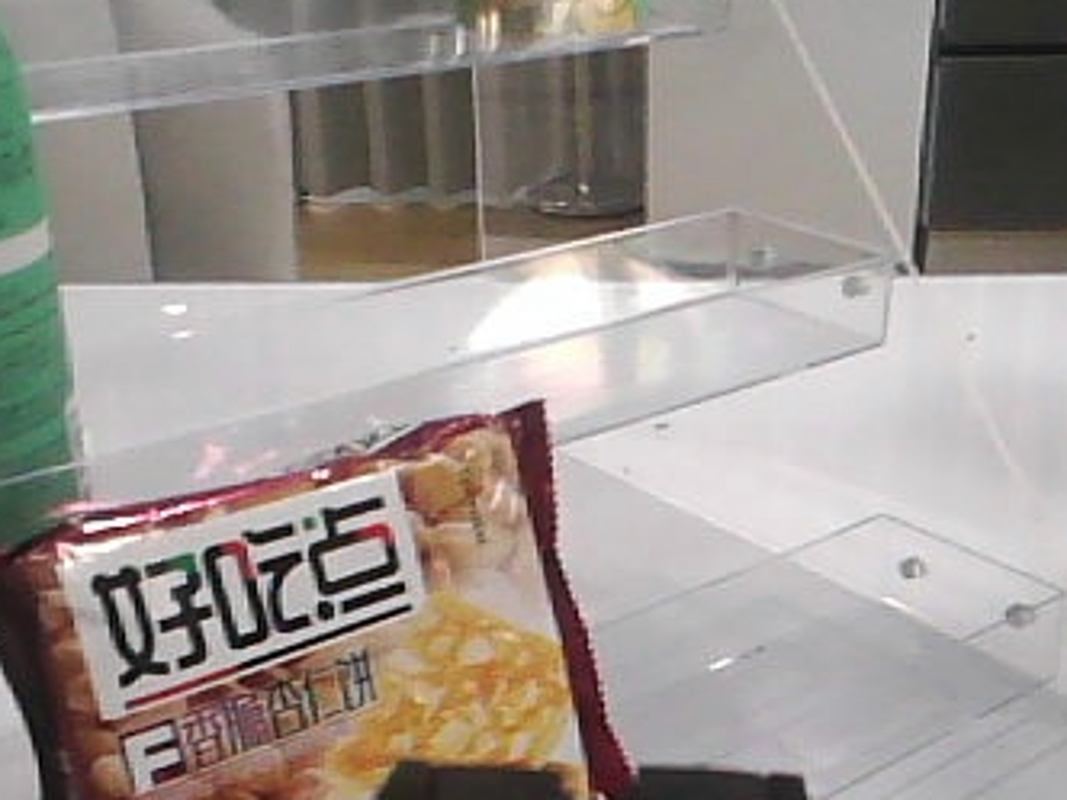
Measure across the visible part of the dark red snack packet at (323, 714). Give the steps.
Real span ≈ 14.0 cm
Edge pixels: (43, 796), (589, 637)
Span in pixels = sqrt((589 - 43)^2 + (796 - 637)^2) = 569 px
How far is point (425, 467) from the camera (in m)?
0.369
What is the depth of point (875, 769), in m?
0.472
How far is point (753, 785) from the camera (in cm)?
11.2
